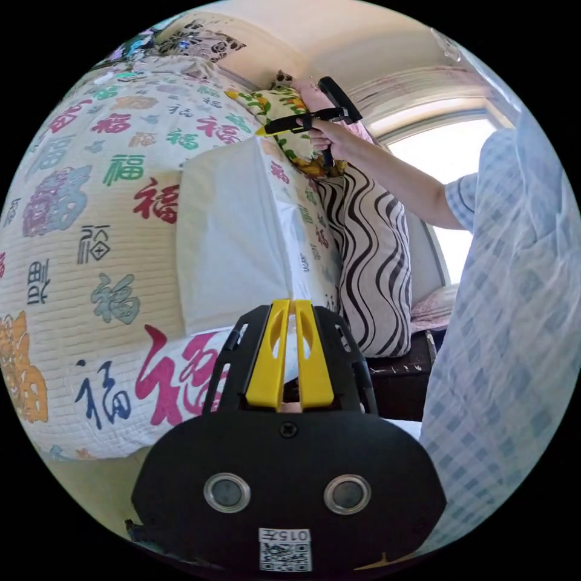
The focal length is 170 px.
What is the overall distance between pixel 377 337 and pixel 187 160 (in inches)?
35.95

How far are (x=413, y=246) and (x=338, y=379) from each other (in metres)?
1.313

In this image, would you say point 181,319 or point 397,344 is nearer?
point 181,319

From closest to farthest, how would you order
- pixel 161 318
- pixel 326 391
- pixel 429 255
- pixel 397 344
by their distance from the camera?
pixel 326 391, pixel 161 318, pixel 397 344, pixel 429 255

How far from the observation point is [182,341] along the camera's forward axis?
27.5 cm

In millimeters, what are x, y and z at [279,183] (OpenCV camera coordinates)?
(-63, -529, 685)

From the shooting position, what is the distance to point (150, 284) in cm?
24.6

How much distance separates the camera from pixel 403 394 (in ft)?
1.744

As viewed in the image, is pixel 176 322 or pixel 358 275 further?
pixel 358 275

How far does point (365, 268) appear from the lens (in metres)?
0.697

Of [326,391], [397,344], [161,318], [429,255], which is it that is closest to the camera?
[326,391]

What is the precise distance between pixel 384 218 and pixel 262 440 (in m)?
0.936

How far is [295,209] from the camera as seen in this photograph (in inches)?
29.08

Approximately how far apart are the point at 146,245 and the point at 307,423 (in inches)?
14.96

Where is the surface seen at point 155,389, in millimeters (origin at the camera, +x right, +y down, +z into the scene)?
(-240, 162, 212)

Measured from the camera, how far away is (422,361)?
1.788 ft

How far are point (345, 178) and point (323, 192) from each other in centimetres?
21.1

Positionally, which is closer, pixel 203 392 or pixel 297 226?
pixel 203 392

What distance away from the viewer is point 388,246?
0.708 metres

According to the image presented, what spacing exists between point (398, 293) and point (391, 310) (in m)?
0.093

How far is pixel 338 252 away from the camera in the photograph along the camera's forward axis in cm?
102.4

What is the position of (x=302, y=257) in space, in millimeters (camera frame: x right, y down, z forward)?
(38, -157, 665)

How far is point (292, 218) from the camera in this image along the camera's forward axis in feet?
2.257
